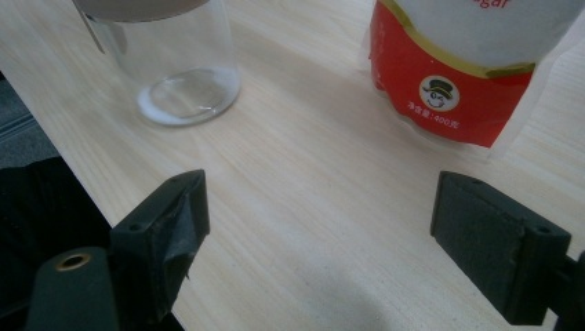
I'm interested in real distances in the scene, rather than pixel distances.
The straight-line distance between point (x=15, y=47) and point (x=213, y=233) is 30.5 cm.
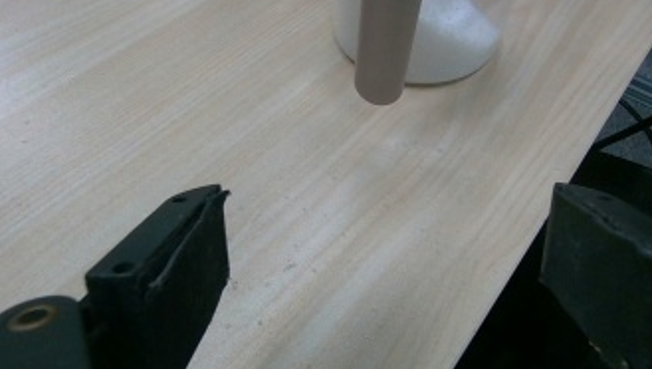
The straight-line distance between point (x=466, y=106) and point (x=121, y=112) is 14.4 cm.
